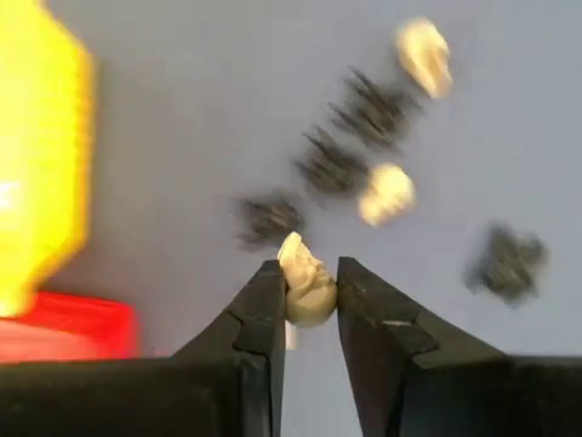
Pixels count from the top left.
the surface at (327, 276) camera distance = 10.5 centimeters
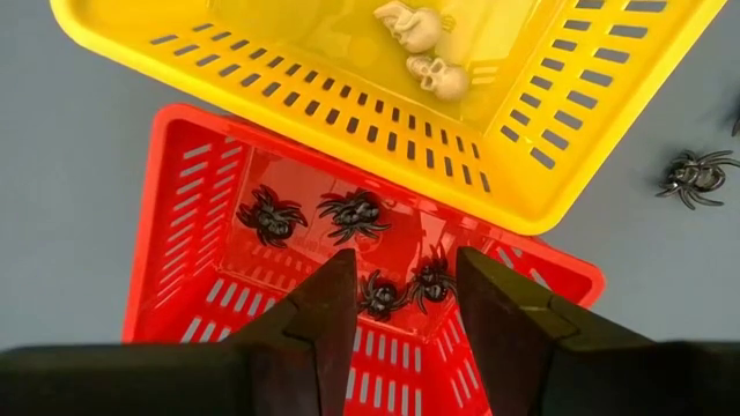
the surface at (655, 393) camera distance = 4.0 centimeters
